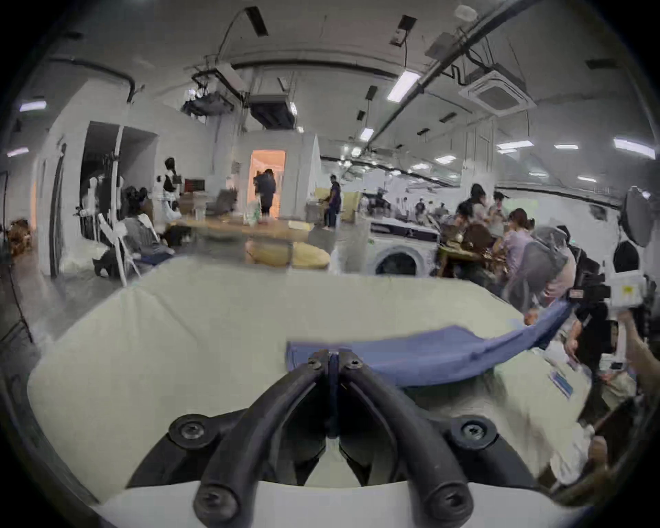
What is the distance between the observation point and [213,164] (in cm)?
448.3

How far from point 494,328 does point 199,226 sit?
5.418ft

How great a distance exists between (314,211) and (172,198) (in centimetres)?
418.7

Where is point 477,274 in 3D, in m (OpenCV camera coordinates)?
(1.282, 0.080, 1.392)

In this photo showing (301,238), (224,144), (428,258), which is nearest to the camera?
(301,238)

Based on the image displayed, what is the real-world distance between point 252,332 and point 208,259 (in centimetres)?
67.7

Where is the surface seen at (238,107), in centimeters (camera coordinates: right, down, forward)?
(-266.3, -458.7, 405.2)

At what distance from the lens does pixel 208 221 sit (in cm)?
108.6

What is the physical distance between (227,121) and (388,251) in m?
5.946

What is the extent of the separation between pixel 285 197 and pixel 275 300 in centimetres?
561.2

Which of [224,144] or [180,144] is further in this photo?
[224,144]

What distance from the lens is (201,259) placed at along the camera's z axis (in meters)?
0.924

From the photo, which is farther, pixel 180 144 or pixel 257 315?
pixel 180 144

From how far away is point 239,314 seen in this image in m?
0.551

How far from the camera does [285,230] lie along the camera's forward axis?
1.135 m

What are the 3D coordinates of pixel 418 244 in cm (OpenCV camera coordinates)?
(66.6, -15.7, 138.4)

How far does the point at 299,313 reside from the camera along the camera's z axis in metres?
0.616

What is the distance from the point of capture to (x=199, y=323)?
1.507 ft

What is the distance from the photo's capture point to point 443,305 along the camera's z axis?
79.5 centimetres

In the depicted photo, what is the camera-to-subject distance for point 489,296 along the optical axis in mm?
966

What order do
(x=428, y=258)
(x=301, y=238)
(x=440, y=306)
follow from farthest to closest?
(x=428, y=258)
(x=301, y=238)
(x=440, y=306)

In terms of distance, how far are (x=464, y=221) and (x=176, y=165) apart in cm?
572.0
